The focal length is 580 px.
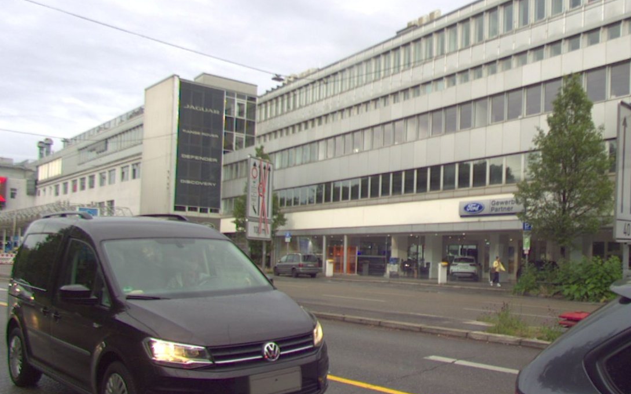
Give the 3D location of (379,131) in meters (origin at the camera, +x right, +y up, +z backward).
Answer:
(4.63, 4.52, -41.17)

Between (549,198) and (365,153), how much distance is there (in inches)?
646

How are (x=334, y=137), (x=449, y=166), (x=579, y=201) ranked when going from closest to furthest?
(x=579, y=201), (x=449, y=166), (x=334, y=137)

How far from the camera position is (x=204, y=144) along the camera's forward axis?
63.6 m

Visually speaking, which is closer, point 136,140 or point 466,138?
point 466,138

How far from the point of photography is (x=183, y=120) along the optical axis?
62702 millimetres

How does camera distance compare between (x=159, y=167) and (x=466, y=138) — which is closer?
(x=466, y=138)

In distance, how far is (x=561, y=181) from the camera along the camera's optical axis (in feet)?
75.8

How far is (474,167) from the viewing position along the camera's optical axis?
115 ft

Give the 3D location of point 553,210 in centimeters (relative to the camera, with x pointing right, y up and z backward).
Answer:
(1020, -52, -2370)

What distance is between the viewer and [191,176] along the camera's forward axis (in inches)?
2472

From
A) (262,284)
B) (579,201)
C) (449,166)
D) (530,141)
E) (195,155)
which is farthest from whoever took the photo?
(195,155)

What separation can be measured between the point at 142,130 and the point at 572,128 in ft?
176

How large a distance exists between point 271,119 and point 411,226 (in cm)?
3136

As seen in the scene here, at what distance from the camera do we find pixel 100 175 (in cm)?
8103

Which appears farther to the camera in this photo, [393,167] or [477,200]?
[393,167]

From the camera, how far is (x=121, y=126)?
2993 inches

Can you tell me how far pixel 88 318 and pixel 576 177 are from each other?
22.2 meters

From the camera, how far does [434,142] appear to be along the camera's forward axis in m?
36.0

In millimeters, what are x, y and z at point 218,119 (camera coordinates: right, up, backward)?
(-10056, 7996, -64664)

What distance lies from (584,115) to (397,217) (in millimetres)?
16424

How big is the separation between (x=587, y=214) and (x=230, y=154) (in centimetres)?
4248

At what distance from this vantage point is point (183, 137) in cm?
6261
